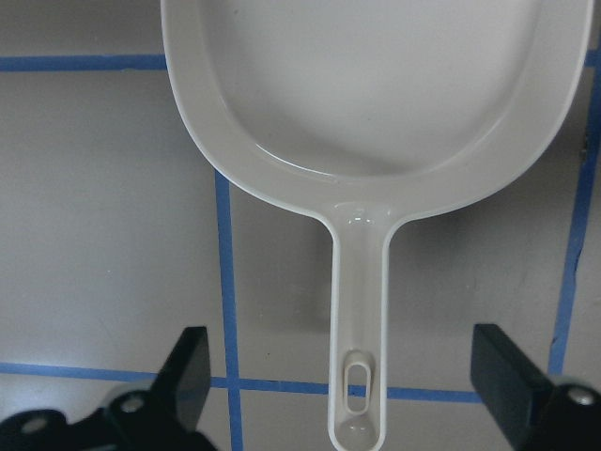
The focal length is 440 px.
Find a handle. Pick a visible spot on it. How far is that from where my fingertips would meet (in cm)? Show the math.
Where the fingertips would meet: pixel (340, 331), depth ≈ 15.9 cm
Handle: pixel (362, 237), depth ≈ 25.5 cm
Forward = object depth - fingertip depth = 25.5 - 15.9 = 9.6 cm
Right of the fingertips ≈ 2.0 cm
Down from the fingertips ≈ -3.1 cm
Distance = sqrt(forward^2 + right^2 + down^2) = sqrt(9.6^2 + 2.0^2 + (-3.1)^2) = 10.3 cm
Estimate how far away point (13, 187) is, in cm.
33.1
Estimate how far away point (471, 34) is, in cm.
27.0
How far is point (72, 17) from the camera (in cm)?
29.6
